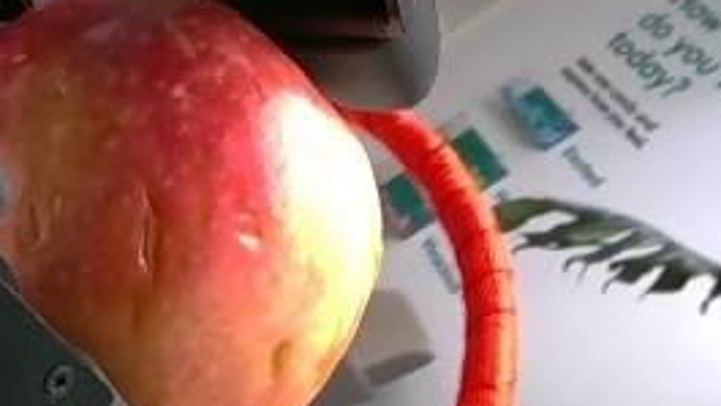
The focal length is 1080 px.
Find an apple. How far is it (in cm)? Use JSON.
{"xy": [189, 224], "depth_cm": 13.2}
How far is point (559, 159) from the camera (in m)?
3.459
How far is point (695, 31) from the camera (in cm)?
351.3
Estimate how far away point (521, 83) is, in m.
3.772
